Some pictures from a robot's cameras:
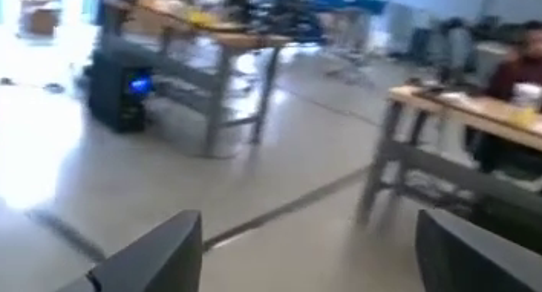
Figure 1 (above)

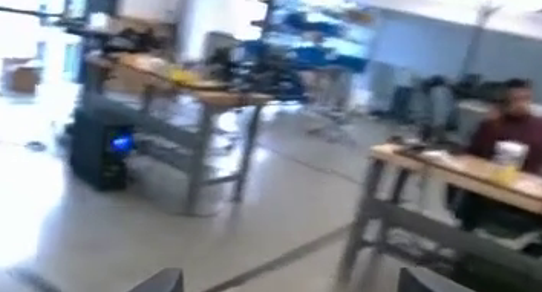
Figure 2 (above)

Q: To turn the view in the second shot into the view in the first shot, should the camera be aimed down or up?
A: down
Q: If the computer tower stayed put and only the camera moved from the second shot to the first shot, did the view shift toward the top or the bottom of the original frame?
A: the bottom
